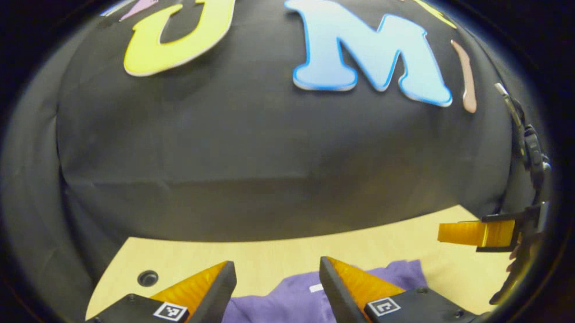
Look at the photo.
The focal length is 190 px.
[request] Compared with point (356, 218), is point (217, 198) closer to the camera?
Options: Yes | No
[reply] Yes
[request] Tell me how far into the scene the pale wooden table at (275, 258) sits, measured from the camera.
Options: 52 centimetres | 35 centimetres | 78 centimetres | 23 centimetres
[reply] 35 centimetres
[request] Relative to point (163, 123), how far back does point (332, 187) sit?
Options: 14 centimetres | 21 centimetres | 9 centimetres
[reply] 9 centimetres
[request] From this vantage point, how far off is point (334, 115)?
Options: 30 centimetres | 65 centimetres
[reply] 30 centimetres
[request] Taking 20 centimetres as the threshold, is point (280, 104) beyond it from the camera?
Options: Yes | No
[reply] Yes
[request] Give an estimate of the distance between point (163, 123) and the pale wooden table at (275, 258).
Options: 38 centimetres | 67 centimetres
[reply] 38 centimetres
